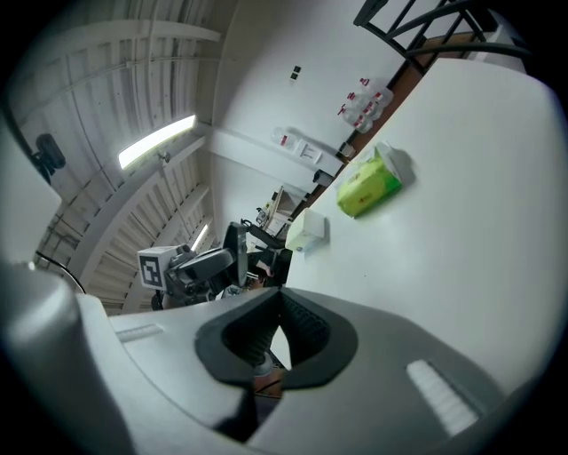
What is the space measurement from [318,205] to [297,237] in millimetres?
204

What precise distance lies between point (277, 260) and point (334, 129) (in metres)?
2.265

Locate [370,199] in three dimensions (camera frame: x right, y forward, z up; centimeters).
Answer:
(18.0, 24.6, 4.9)

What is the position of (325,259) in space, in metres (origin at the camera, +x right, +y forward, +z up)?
(0.117, 0.355, -0.099)

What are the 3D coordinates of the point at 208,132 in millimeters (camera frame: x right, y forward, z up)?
(-1523, 2216, 1840)

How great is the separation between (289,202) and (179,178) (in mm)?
2731

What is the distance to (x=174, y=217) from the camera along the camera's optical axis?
267.8 centimetres

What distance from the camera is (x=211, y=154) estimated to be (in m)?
2.724

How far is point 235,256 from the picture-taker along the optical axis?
0.639 ft

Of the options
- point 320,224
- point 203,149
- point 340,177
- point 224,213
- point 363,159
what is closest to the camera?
point 363,159

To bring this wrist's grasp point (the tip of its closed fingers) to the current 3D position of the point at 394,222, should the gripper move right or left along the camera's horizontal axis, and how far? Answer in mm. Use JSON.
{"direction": "right", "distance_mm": 202}

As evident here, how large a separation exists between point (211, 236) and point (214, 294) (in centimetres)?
539.6

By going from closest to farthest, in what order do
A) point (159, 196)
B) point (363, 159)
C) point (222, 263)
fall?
point (222, 263), point (363, 159), point (159, 196)

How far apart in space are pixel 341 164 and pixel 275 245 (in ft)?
5.622

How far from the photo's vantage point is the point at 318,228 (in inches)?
16.27

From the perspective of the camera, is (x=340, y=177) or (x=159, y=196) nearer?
(x=340, y=177)

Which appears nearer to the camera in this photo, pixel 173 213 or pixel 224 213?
pixel 173 213

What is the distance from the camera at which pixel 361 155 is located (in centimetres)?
24.6

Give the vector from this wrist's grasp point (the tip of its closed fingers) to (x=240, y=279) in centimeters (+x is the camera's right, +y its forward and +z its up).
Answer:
(-6.3, 9.6, -3.8)

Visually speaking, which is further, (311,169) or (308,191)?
(308,191)

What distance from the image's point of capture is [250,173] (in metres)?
2.992

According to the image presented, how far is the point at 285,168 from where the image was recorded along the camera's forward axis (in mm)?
2525

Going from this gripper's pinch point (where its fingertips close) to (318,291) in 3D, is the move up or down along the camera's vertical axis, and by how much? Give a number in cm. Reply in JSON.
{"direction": "down", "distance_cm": 12.5}

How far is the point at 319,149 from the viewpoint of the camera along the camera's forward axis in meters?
1.979

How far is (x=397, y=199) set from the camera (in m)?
0.203

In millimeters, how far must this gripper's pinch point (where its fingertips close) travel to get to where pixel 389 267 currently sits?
189

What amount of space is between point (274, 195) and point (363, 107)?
251.7 centimetres
